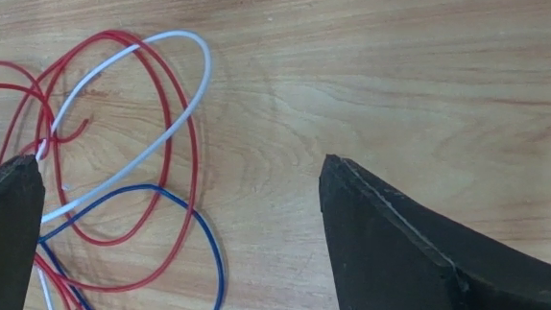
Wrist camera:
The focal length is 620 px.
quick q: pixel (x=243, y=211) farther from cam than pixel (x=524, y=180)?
yes

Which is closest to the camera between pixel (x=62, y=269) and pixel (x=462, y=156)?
pixel (x=462, y=156)

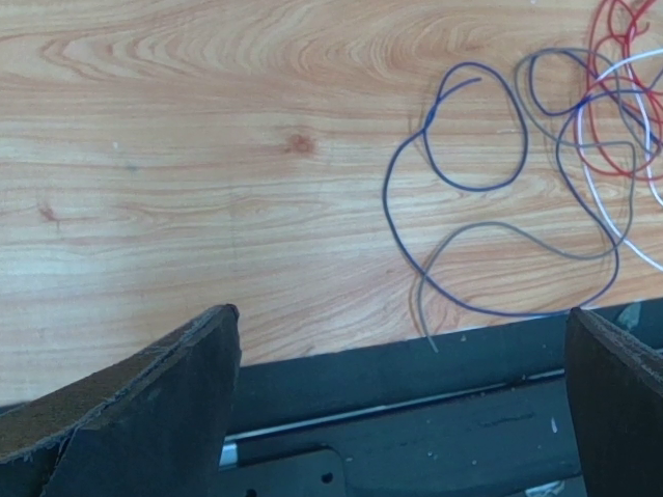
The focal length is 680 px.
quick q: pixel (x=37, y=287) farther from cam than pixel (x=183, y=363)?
yes

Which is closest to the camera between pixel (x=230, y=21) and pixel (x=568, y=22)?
pixel (x=230, y=21)

